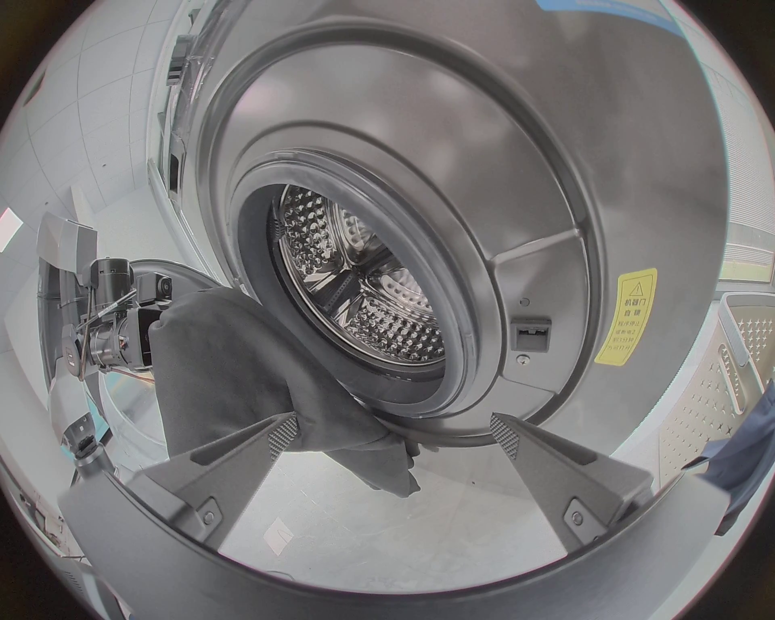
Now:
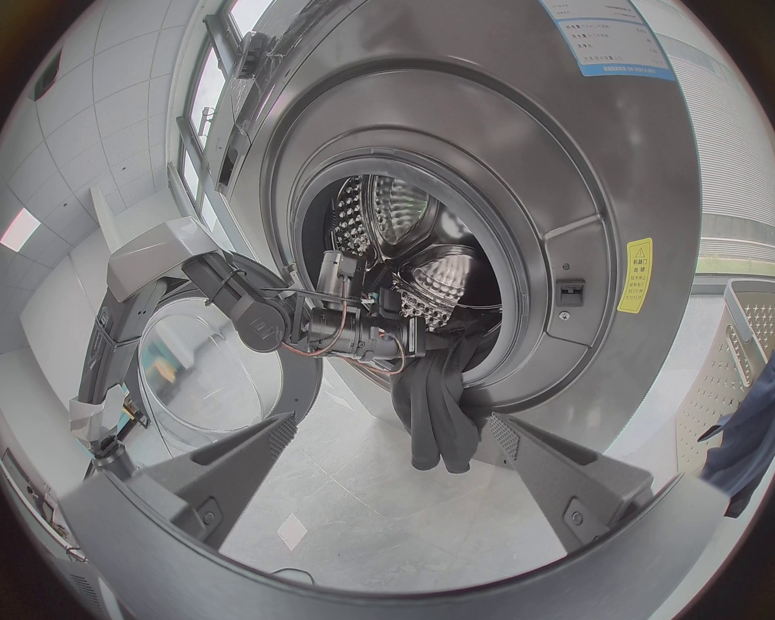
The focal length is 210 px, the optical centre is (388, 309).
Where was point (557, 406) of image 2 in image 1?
hidden
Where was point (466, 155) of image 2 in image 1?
[382, 149]
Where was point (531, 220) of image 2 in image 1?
[476, 239]
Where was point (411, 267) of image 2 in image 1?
[379, 273]
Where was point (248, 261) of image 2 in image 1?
[196, 273]
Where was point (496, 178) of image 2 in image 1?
[423, 179]
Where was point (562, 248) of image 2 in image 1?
[519, 277]
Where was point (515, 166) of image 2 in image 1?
[448, 159]
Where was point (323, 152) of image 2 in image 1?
[244, 158]
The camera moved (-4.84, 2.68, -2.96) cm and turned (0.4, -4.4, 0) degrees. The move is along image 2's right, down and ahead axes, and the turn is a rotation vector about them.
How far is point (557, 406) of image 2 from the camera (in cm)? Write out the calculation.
Match in image 1: hidden, so can't triangulate
Estimated depth ~ 17.7 cm
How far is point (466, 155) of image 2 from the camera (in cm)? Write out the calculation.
Match in image 1: (382, 149)
Lens distortion: too large to triangulate
Estimated depth ~ 11.5 cm
